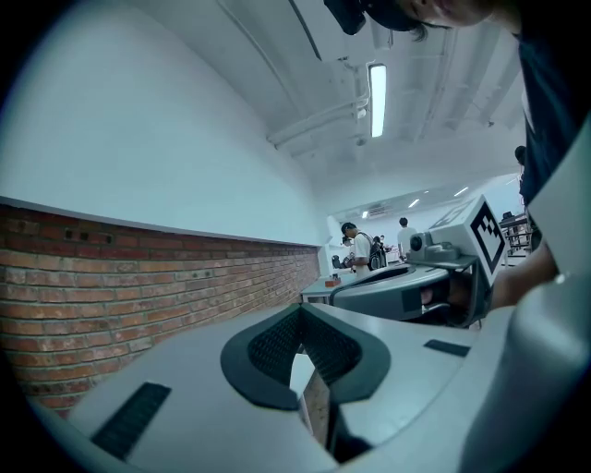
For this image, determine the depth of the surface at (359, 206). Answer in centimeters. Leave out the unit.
280.0

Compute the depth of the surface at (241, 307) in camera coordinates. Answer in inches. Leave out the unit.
36.2

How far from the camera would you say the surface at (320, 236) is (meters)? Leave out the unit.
2.942

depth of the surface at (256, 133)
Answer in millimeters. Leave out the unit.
1351

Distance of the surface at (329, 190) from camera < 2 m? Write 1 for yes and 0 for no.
0

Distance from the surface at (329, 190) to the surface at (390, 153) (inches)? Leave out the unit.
65.3

